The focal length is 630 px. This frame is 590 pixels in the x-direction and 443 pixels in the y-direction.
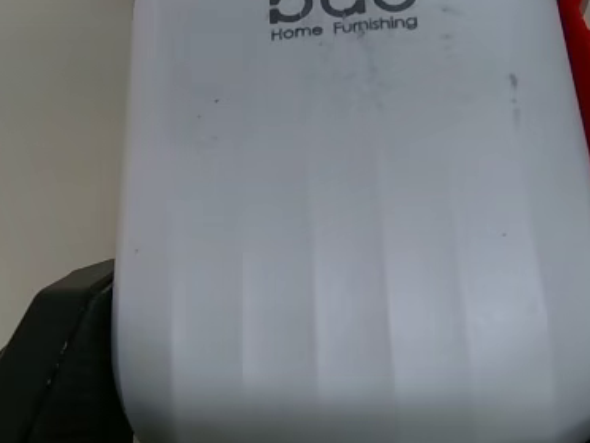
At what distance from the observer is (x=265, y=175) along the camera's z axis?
0.240 feet

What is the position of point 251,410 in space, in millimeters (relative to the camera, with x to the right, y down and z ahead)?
(-4, 19, 64)

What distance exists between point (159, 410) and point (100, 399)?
1.1 centimetres

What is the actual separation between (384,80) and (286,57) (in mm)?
13

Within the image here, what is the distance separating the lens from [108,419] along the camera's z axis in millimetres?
76

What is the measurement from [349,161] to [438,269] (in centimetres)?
1.6

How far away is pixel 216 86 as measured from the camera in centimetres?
7.9

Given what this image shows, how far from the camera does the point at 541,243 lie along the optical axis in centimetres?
6.8

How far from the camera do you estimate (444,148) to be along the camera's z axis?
0.237 ft

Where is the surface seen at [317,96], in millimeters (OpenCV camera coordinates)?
(3, -15, 76)

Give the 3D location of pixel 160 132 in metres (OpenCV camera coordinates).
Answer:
(-0.017, -0.011, 0.078)

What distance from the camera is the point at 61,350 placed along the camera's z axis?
67mm

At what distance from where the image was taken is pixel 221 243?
7.0 cm

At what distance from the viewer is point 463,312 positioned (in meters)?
0.065

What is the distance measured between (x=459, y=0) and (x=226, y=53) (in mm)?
30

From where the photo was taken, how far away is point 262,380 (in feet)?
0.211

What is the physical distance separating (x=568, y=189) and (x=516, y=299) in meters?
0.015

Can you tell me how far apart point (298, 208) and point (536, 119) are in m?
0.030
